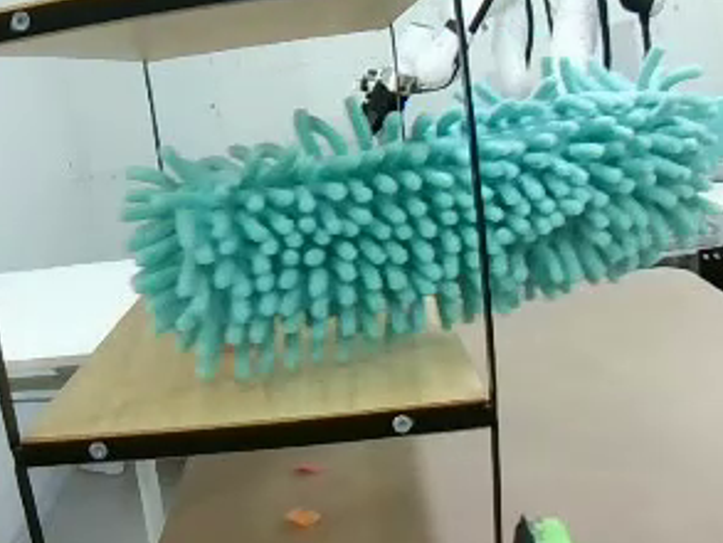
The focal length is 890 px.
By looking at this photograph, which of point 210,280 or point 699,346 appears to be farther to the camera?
point 699,346

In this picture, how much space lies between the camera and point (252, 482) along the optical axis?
66.5cm

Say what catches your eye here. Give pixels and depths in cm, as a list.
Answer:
- shelf [196, 6]: 32.4 cm

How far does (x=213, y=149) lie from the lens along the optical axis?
11.808 feet

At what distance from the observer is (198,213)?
13.78 inches

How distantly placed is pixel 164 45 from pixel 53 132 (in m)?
3.083

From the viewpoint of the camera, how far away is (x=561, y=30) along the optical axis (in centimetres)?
197.6

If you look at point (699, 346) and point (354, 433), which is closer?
point (354, 433)

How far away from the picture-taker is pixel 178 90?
354.5cm

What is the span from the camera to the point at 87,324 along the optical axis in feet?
3.508

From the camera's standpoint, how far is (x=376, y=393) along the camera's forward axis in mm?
375

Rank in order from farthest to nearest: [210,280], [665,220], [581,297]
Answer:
[581,297] → [665,220] → [210,280]

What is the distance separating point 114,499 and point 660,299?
72.01 inches

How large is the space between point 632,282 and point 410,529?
2.115 ft

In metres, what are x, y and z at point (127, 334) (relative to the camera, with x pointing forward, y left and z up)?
(0.497, 0.134, -0.036)

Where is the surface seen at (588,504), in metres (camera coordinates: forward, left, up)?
(0.579, -0.157, -0.155)

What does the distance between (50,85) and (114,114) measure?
1.069 ft

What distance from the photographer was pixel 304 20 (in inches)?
15.98
